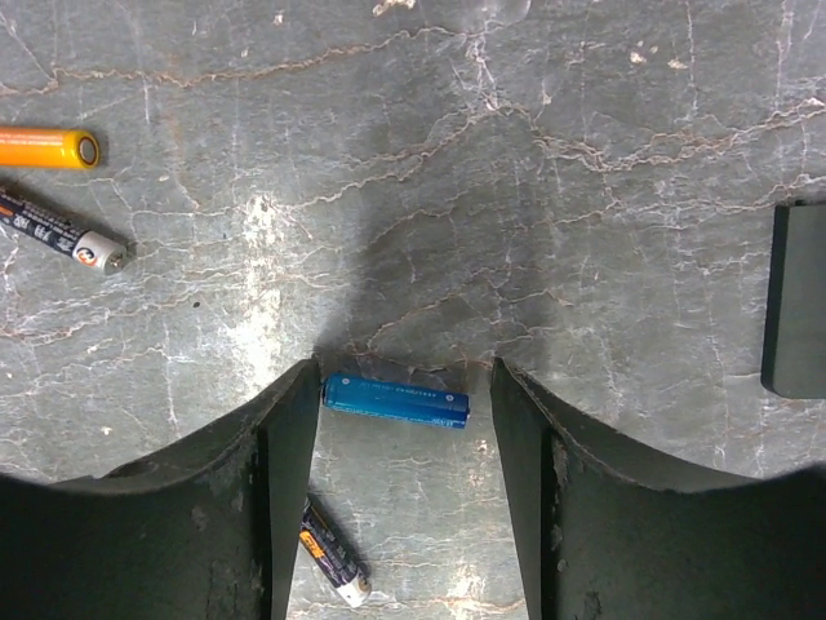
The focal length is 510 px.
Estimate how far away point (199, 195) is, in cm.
14.3
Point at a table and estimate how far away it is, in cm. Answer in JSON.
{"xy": [620, 195], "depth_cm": 14.0}
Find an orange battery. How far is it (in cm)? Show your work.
Location: (45, 147)
Opposite edges: (49, 167), (51, 129)
Size in pixels = √((51 - 49)² + (167 - 129)²) = 38 px
Actual size ≈ 1.0 cm
Depth = focal length × actual size / size in pixels = 510 × 1.0 / 38 = 13.4 cm
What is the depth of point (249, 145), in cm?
13.9
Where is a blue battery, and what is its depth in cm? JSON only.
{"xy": [394, 398], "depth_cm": 14.9}
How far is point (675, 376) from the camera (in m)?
0.15
